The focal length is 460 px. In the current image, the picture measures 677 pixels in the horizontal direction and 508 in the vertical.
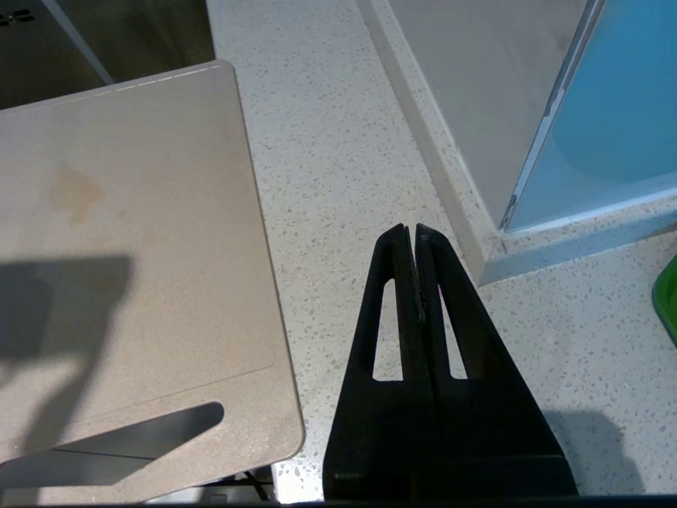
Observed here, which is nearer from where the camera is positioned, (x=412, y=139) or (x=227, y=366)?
(x=227, y=366)

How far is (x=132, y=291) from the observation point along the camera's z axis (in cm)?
36.9

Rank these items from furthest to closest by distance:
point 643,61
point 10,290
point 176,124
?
point 176,124 > point 10,290 > point 643,61

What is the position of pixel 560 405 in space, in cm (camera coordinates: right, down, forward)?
(14.8, 10.1, 29.5)

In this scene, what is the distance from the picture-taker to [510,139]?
0.826 ft

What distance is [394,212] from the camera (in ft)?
1.24

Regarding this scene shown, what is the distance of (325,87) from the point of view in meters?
0.45

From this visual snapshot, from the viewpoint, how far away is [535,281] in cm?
33.5

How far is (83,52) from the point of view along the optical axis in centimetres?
67.1

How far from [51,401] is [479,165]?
344 mm

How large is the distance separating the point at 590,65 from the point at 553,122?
0.03m

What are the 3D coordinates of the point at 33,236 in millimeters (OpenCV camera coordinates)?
(-256, -15, 403)

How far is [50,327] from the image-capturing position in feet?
1.20

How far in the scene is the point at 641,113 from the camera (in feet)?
0.72

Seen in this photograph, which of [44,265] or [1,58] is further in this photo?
[1,58]

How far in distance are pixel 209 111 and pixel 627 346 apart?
1.339ft

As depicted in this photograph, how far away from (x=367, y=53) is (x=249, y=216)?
213 mm

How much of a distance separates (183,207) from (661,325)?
38.3 cm

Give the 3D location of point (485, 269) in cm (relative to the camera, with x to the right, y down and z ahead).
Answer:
(10.3, 1.1, 31.4)

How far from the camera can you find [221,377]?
0.33m

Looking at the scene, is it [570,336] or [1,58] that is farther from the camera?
[1,58]

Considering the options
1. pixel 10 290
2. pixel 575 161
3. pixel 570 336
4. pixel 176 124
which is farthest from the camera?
pixel 176 124

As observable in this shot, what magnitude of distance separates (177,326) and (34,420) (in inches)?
4.40
